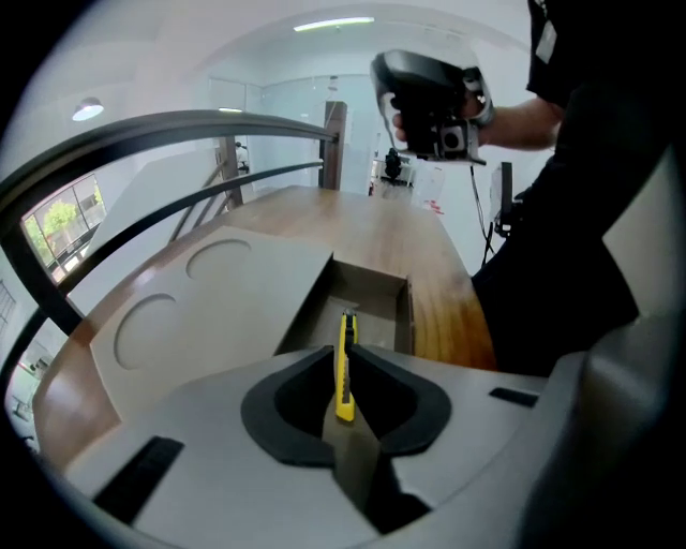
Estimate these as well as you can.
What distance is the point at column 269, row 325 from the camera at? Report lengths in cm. About 11.6 cm from the camera.
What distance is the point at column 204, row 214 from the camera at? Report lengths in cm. About 165.2 cm from the camera.
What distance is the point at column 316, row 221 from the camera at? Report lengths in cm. About 38.3 cm from the camera.
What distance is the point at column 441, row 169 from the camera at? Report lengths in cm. About 192.9 cm from the camera.
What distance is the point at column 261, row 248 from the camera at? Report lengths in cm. About 18.9 cm from the camera.
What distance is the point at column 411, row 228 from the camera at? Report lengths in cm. About 40.4 cm from the camera.
